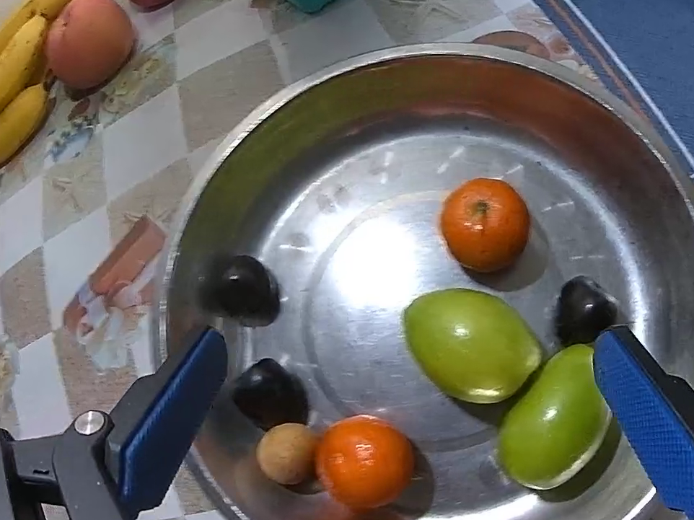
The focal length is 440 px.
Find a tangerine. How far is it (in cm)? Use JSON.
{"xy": [363, 454], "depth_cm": 13.6}
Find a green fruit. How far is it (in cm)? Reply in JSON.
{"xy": [471, 343], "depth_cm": 14.2}
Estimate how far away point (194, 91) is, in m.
0.248
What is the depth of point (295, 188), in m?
0.207
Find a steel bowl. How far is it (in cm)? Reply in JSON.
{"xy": [330, 184], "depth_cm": 20.9}
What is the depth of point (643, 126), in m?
0.165
